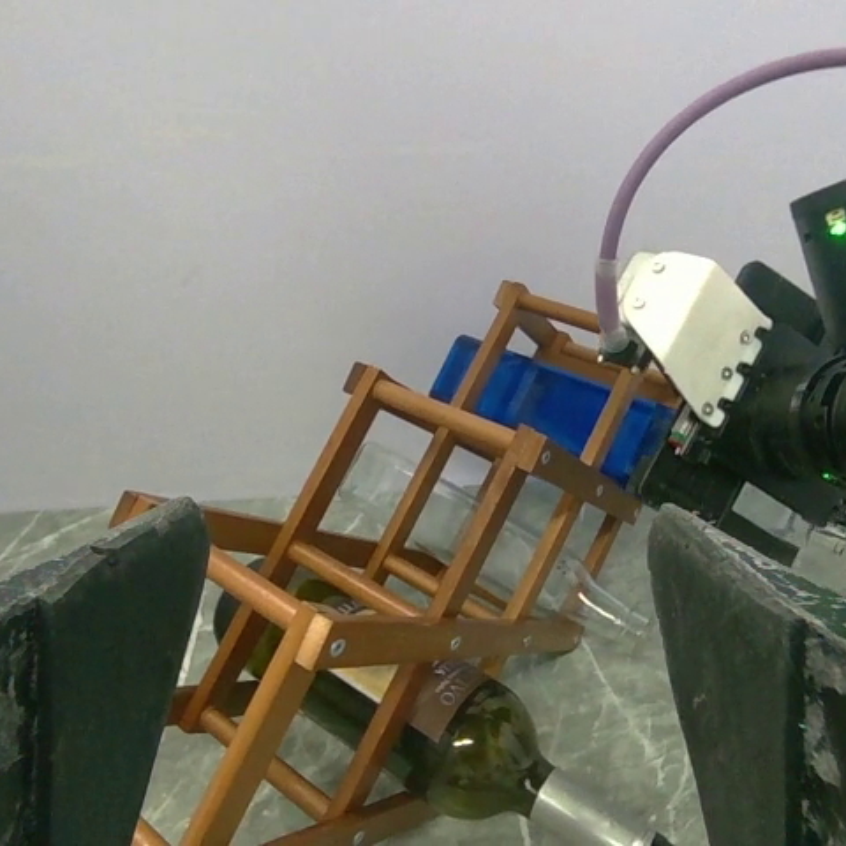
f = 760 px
(1) Is the bottle at pixel 466,758 inside the sphere of radius 20 inches centered on the gripper fingertips? Reply YES or NO.
Solution: YES
(2) Does the wine rack at pixel 476,624 sit left of your fingertips? Reply YES or NO.
Solution: NO
(3) is the bottle at pixel 466,758 down or up from the wine rack at pixel 476,624 in the photo? one word answer
Solution: Down
(4) Is 6 inches forward too far, in the sense that the gripper's fingertips would go past the wine rack at pixel 476,624? Reply YES or NO.
Solution: YES
